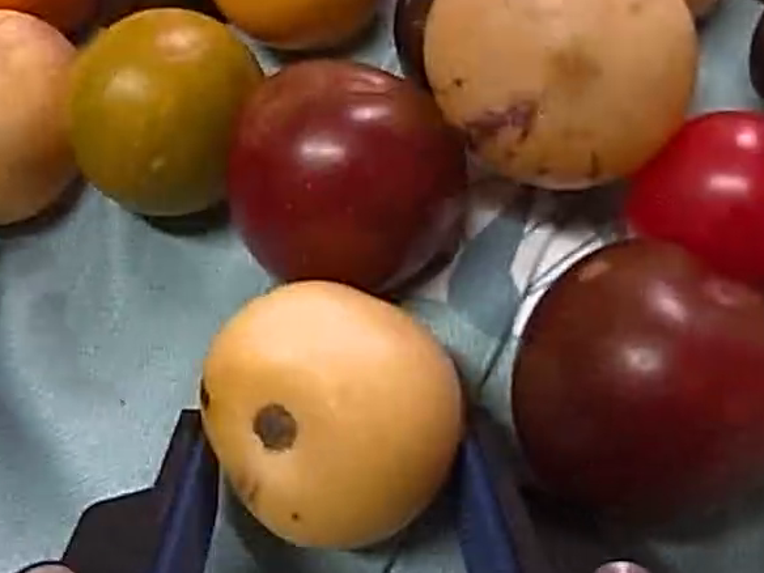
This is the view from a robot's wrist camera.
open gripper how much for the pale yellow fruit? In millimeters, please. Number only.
37

